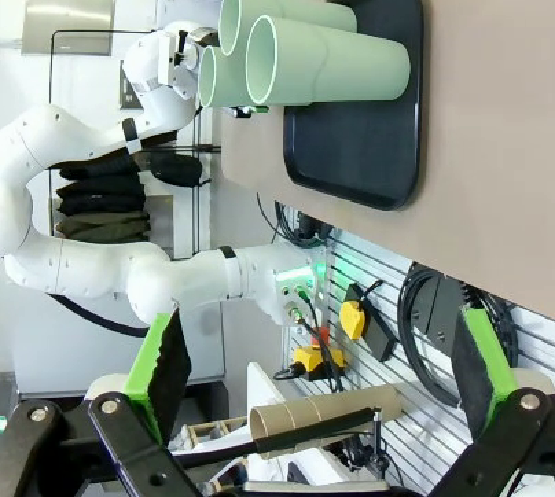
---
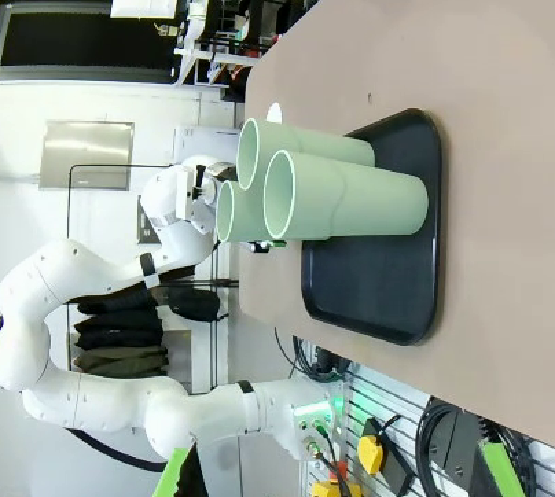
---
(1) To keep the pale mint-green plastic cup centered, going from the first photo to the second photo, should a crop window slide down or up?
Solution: down
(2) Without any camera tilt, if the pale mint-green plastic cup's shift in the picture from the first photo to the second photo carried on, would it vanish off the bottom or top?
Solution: bottom
